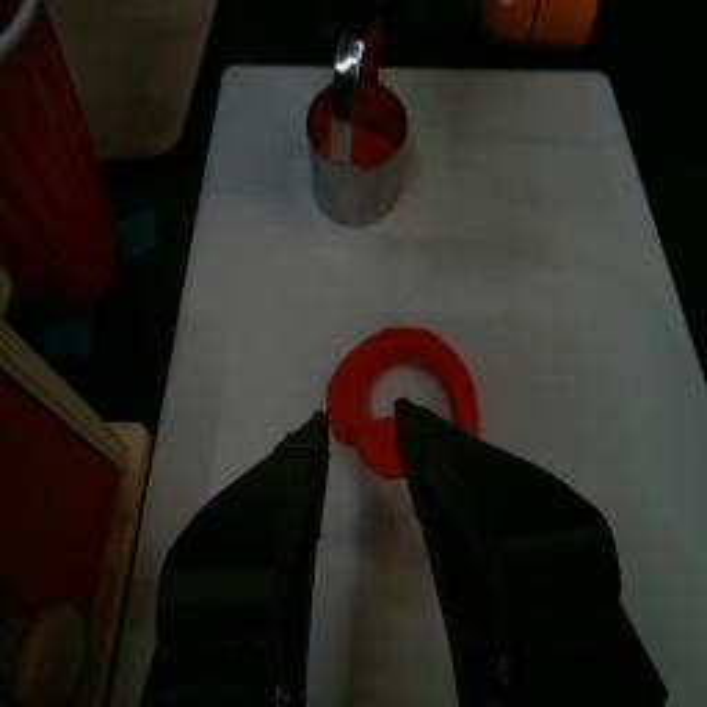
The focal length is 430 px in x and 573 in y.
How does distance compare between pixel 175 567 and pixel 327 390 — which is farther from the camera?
pixel 327 390

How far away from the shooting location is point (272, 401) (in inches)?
7.58

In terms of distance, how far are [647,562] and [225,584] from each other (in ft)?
0.560

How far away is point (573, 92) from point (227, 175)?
21.4 centimetres

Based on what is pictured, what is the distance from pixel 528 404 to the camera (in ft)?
0.628

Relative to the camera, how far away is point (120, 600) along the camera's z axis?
6.23 inches

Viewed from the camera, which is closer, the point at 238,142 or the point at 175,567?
the point at 175,567

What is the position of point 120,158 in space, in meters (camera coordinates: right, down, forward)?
(-0.133, -0.083, 0.243)

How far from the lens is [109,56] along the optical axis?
0.910 ft

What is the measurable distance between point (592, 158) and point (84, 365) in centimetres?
28.0

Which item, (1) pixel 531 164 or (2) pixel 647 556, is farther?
(1) pixel 531 164

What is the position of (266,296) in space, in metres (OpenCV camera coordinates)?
(-0.043, -0.021, 0.213)

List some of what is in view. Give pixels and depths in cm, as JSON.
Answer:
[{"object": "white cutting board", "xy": [526, 305], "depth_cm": 21.0}]

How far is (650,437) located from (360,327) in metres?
0.133

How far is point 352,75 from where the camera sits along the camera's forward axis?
0.619 feet

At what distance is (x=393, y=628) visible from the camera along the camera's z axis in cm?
16.0

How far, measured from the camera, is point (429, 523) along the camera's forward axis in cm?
11.9

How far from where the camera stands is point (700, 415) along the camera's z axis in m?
0.189
